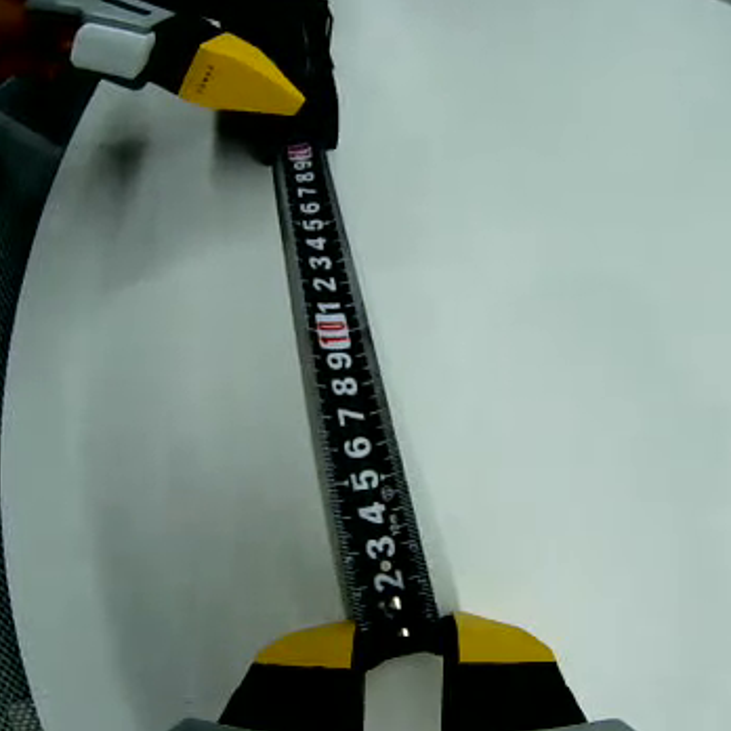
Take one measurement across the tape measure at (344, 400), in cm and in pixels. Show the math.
True span ≈ 2.2 cm
Opposite edges: (310, 409), (383, 392)
Span in the image = √((383 - 310)² + (409 - 392)²) = 75 px
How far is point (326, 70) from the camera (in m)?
0.152
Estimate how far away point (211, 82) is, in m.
0.126
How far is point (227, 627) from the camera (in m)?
0.121
